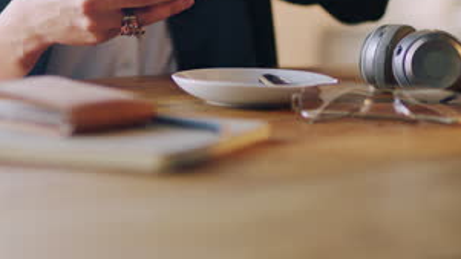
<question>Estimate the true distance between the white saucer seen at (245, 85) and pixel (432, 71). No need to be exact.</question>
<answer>18cm</answer>
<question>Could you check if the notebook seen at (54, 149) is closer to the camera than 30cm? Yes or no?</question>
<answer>no</answer>
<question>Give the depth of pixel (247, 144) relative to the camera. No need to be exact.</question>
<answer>Close to 81cm.</answer>
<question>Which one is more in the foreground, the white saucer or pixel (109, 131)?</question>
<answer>Pixel (109, 131), by the look of it.</answer>
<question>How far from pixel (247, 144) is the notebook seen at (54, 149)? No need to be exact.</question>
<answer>Around 15cm, point to point.</answer>
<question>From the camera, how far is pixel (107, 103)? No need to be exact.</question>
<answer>The camera is 78cm from pixel (107, 103).</answer>
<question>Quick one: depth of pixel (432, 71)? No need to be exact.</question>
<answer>Pixel (432, 71) sits about 99cm away.</answer>
